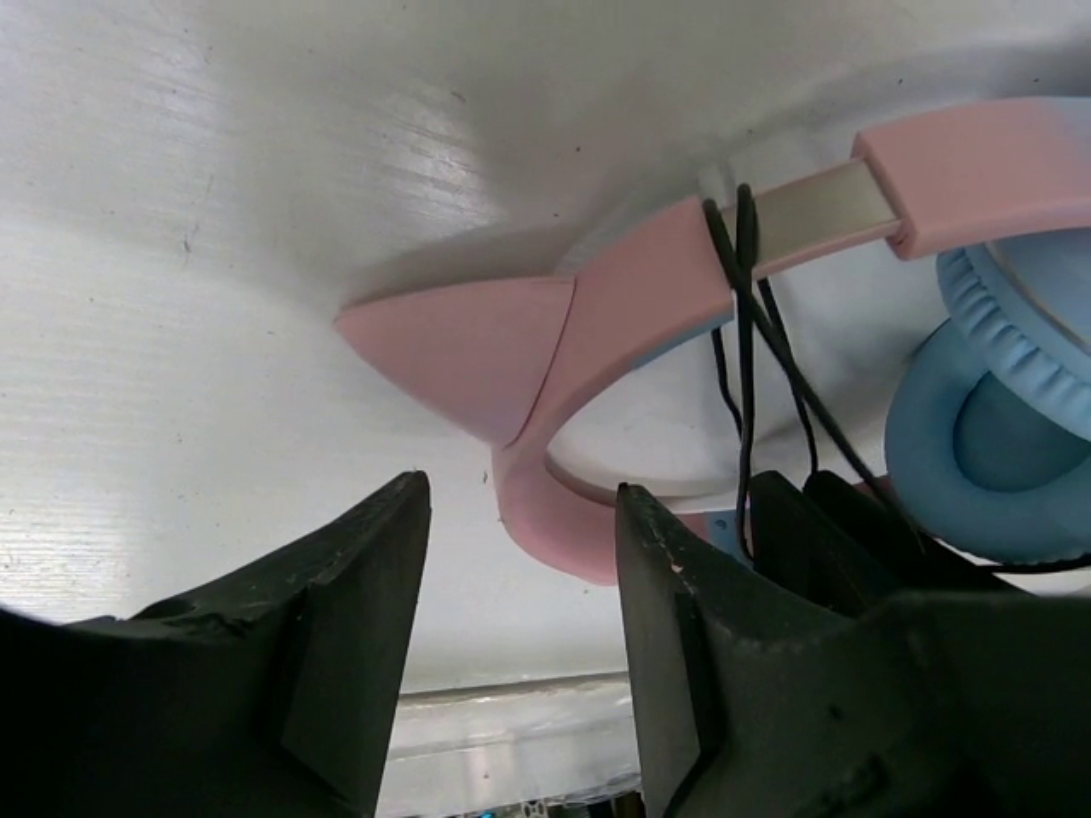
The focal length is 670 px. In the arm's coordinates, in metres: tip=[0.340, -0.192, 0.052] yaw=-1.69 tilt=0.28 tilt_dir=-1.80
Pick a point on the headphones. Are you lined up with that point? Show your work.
Headphones: pixel (982, 183)
Spot straight below the gripper: (498, 422)
Offset right in the picture ~ 0.082 m
Offset up in the picture ~ 0.065 m
Picture right, in the arm's axes = (cos(yaw), sin(yaw)) = (cos(-1.69), sin(-1.69)) = (-0.119, -0.993)
Picture up, in the arm's axes = (-sin(yaw), cos(yaw)) = (0.993, -0.119)
Move = offset right * picture right + offset up * picture up = 0.082 * (-0.119, -0.993) + 0.065 * (0.993, -0.119) = (0.055, -0.089) m
New position = tip + move = (0.340, -0.192) + (0.055, -0.089) = (0.395, -0.281) m
Length of the move = sqrt(0.055**2 + (-0.089)**2) = 0.105 m
Lined up (within 0.02 m)? 0.105 >= 0.02, so no
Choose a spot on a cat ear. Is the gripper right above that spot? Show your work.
Cat ear: pixel (467, 348)
Spot straight below the gripper: (498, 422)
Offset right in the picture ~ -0.004 m
Offset up in the picture ~ 0.020 m
Picture right, in the arm's axes = (cos(yaw), sin(yaw)) = (cos(-1.69), sin(-1.69)) = (-0.119, -0.993)
Picture up, in the arm's axes = (-sin(yaw), cos(yaw)) = (0.993, -0.119)
Move = offset right * picture right + offset up * picture up = -0.004 * (-0.119, -0.993) + 0.020 * (0.993, -0.119) = (0.020, 0.002) m
New position = tip + move = (0.340, -0.192) + (0.020, 0.002) = (0.360, -0.190) m
Length of the move = sqrt(0.020**2 + 0.002**2) = 0.02010 m
Lined up (within 0.02 m)? 0.02010 >= 0.02, so no
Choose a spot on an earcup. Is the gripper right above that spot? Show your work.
Earcup: pixel (1032, 524)
Spot straight below the gripper: (498, 422)
Offset right in the picture ~ 0.131 m
Offset up in the picture ~ -0.026 m
Picture right, in the arm's axes = (cos(yaw), sin(yaw)) = (cos(-1.69), sin(-1.69)) = (-0.119, -0.993)
Picture up, in the arm's axes = (-sin(yaw), cos(yaw)) = (0.993, -0.119)
Move = offset right * picture right + offset up * picture up = 0.131 * (-0.119, -0.993) + (-0.026) * (0.993, -0.119) = (-0.041, -0.127) m
New position = tip + move = (0.340, -0.192) + (-0.041, -0.127) = (0.299, -0.319) m
Length of the move = sqrt((-0.041)**2 + (-0.127)**2) = 0.133 m
Lined up (within 0.02 m)? 0.133 >= 0.02, so no
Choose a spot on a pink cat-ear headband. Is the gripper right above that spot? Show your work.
Pink cat-ear headband: pixel (505, 357)
Spot straight below the gripper: (498, 422)
Offset right in the picture ~ 0.003 m
Offset up in the picture ~ 0.018 m
Picture right, in the arm's axes = (cos(yaw), sin(yaw)) = (cos(-1.69), sin(-1.69)) = (-0.119, -0.993)
Picture up, in the arm's axes = (-sin(yaw), cos(yaw)) = (0.993, -0.119)
Move = offset right * picture right + offset up * picture up = 0.003 * (-0.119, -0.993) + 0.018 * (0.993, -0.119) = (0.018, -0.005) m
New position = tip + move = (0.340, -0.192) + (0.018, -0.005) = (0.358, -0.197) m
Length of the move = sqrt(0.018**2 + (-0.005)**2) = 0.019 m
Lined up (within 0.02 m)? 0.019 < 0.02, so yes
